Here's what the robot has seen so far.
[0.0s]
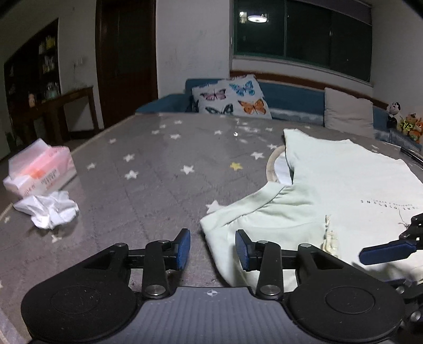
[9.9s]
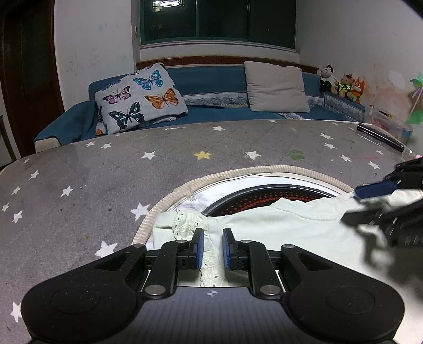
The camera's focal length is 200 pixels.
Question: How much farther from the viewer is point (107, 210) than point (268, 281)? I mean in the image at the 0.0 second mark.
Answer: 0.5 ft

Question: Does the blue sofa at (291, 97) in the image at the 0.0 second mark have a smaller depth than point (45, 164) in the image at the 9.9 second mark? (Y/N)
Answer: N

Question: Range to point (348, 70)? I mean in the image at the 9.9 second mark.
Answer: 4.7 ft

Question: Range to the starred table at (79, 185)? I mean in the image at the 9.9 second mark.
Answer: 0.8 ft

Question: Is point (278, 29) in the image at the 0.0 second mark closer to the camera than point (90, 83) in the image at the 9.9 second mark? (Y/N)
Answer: N

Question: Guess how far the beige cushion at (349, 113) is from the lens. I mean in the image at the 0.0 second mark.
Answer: 4.8 ft

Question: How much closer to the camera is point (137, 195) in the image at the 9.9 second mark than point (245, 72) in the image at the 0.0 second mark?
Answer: 6.0 ft

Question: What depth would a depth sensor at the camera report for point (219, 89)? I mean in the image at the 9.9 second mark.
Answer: 5.2 ft

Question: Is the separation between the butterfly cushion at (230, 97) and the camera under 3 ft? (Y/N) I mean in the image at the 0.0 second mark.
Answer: N

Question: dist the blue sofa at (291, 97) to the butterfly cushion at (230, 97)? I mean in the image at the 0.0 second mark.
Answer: 2.1 ft

